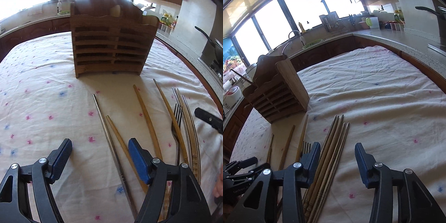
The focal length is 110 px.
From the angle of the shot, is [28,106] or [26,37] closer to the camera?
[28,106]

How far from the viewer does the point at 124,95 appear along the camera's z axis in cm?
17.8

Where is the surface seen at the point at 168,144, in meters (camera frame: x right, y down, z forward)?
(0.090, 0.050, 0.141)

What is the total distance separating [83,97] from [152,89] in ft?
0.449

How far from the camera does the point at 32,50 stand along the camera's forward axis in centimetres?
23.7

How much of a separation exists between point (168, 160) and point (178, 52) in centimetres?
55.2

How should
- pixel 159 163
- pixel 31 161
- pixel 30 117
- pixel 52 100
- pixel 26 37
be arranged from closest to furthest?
pixel 159 163
pixel 31 161
pixel 30 117
pixel 52 100
pixel 26 37

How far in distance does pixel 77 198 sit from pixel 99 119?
10.7 cm

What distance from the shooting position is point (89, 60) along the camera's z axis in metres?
0.163

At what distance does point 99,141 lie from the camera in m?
0.127

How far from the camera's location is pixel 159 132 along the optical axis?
0.151 meters

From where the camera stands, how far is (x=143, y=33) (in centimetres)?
14.0

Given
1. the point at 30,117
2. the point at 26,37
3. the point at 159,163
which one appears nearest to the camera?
the point at 159,163

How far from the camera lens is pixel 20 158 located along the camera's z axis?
8.7 centimetres

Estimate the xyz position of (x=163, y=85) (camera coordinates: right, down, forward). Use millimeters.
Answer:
(123, -60, 222)

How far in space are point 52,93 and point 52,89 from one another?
0.036ft

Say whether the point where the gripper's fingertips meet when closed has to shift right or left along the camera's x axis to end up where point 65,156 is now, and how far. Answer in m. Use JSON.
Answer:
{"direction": "left", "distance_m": 0.027}

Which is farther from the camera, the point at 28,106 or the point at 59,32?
the point at 59,32

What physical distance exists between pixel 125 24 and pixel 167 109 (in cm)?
16.3

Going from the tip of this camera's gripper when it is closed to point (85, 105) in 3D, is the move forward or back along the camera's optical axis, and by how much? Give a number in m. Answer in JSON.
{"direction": "forward", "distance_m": 0.024}

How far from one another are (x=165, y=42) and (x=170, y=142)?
1.958ft

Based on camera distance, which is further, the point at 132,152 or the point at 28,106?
the point at 28,106

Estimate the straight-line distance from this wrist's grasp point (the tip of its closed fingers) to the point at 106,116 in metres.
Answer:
0.035

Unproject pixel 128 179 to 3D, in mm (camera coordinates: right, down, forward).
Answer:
(22, 80, 106)

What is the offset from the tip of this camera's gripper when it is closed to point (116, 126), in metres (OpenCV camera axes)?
(0.023, -0.016, 0.014)

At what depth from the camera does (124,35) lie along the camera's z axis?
0.139 m

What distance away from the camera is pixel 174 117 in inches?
6.34
